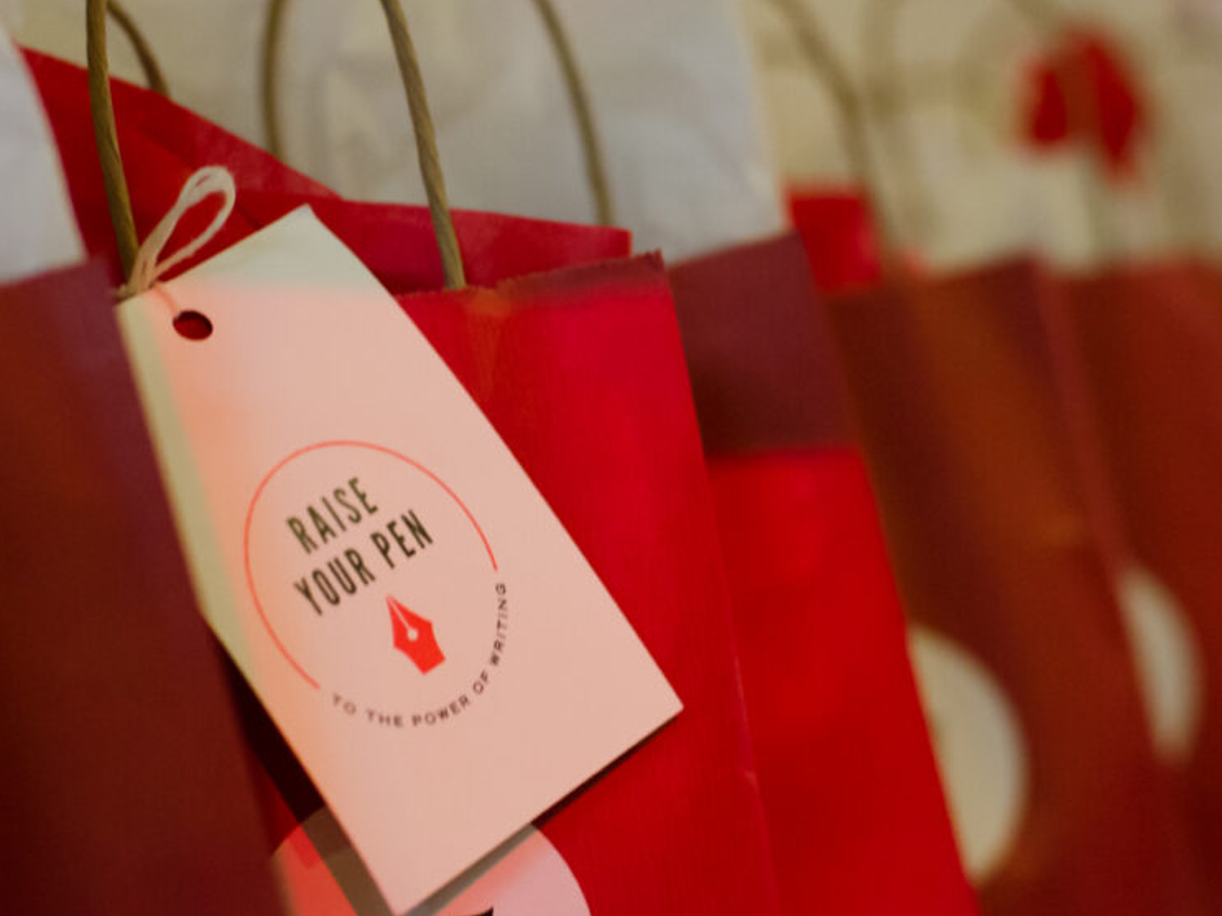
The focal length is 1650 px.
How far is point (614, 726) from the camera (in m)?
0.248
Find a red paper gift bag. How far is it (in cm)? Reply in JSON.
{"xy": [591, 474], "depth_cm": 25.6}
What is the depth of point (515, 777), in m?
0.240
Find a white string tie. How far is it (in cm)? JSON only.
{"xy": [170, 224], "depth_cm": 23.6}
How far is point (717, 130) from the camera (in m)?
0.328
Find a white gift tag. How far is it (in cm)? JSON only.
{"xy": [382, 558], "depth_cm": 23.9}
